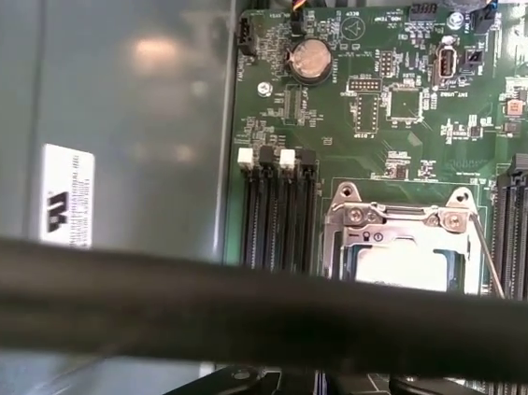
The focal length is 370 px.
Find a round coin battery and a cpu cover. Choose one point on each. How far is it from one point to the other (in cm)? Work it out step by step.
Round coin battery: pixel (309, 61), depth ≈ 18.6 cm
Cpu cover: pixel (398, 219), depth ≈ 17.8 cm
Gap across the image ≈ 9.1 cm
Depth gap = 18.6 - 17.8 = 0.8 cm
Straight-line distance = √(gap across the image² + depth gap²) = √(9.1² + 0.8²) = 9.1 cm
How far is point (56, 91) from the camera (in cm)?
8.1
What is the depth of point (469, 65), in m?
0.173
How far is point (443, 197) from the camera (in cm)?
18.1
